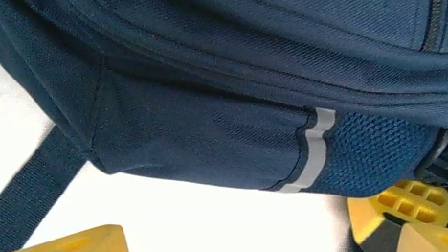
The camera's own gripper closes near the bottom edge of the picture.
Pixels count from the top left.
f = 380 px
Q: Say how far the tool tip is from the loose strap.
(1) 8 cm (2) 4 cm (3) 2 cm (4) 16 cm
A: (4) 16 cm
